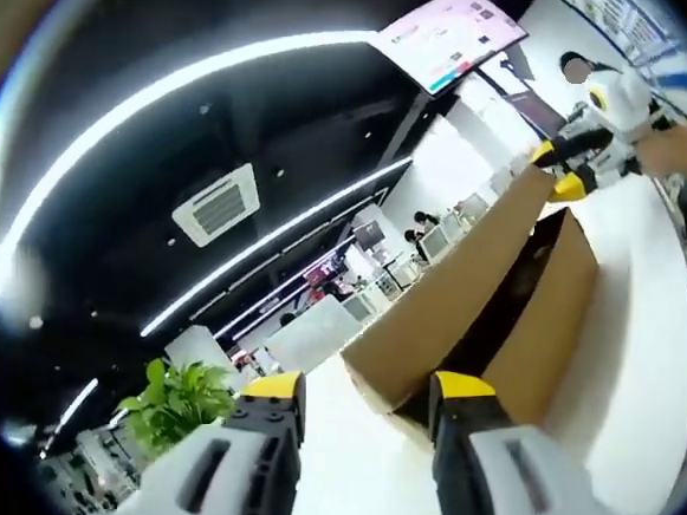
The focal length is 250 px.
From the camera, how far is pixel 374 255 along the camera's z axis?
392.0cm

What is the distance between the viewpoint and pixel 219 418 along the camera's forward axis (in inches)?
18.18

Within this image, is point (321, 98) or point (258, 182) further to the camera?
point (258, 182)

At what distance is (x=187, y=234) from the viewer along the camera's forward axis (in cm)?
255.6

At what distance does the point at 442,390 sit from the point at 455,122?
5.724 m

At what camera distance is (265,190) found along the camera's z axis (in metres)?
3.237

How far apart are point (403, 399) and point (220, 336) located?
5.818m

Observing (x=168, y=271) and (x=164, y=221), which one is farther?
(x=168, y=271)

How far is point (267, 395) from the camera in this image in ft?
0.295

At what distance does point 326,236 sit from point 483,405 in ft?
18.733

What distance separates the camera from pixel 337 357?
3.310 ft

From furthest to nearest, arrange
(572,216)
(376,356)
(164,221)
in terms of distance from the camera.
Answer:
1. (164,221)
2. (572,216)
3. (376,356)

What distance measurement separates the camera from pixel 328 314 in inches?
49.33

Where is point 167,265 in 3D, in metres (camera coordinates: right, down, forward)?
(-2.310, 0.077, 2.663)

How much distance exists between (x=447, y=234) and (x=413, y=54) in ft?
9.891

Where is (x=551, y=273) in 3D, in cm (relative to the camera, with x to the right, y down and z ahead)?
(17.4, 1.2, 15.5)

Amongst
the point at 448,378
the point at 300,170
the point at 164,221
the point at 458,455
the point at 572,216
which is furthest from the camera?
the point at 300,170

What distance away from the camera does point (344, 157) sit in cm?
394.6

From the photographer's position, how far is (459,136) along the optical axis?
4455 mm

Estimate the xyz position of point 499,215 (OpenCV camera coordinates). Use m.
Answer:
(0.130, -0.037, 0.178)

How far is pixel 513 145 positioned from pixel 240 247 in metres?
5.383

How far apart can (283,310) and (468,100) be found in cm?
599.5

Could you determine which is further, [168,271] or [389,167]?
[389,167]
